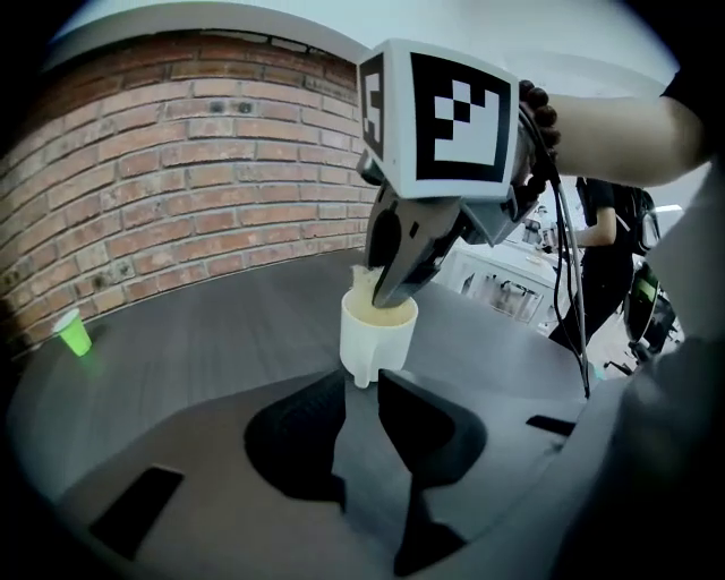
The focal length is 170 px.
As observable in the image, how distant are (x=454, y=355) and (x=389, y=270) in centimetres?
19.9

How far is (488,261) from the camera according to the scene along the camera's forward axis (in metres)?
0.778

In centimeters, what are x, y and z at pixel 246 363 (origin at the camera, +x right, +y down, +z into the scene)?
(-16.3, 10.3, 19.9)

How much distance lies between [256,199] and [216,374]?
449 millimetres

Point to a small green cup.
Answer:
[74, 335]

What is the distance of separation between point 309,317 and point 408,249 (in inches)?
9.35

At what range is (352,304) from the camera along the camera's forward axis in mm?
192

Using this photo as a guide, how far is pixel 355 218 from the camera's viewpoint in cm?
66.4

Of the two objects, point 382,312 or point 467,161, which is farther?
point 382,312

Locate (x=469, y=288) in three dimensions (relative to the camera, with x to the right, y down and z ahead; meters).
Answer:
(0.951, -0.003, 1.412)

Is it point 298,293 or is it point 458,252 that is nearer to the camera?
point 298,293

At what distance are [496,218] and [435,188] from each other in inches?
2.06

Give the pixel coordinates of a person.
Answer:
(606, 227)

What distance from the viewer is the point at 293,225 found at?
0.515 metres

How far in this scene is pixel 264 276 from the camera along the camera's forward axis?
434 mm

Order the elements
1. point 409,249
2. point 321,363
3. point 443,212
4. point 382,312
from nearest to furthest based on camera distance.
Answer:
point 443,212, point 409,249, point 382,312, point 321,363

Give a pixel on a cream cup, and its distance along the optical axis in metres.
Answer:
(377, 335), 0.157 metres

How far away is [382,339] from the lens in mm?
158

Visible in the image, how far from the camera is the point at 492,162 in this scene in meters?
0.061

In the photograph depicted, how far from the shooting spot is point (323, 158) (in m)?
0.478
